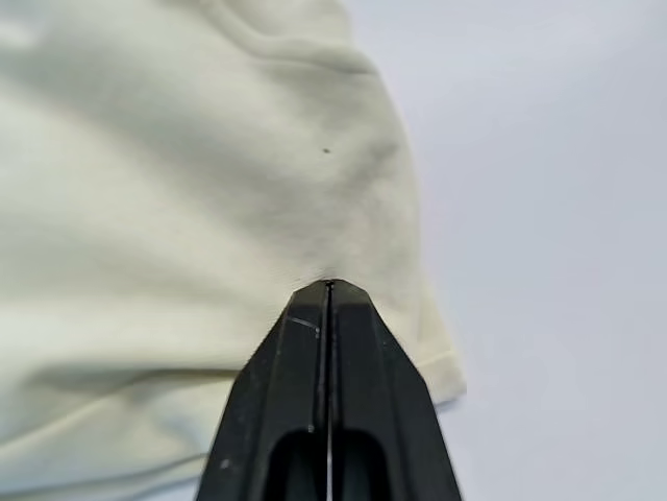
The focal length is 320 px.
What depth would a depth sensor at the camera report for pixel column 435, row 302? Use cm.
=> 10.3 cm
how far is it pixel column 435, row 302 to pixel column 335, row 140
Use cm.
=> 6.2 cm
What depth would a depth sensor at the camera report for pixel column 122, row 385? Use cm.
=> 8.7 cm
Let me know the depth of pixel column 323, row 290. Use cm.
=> 8.1 cm
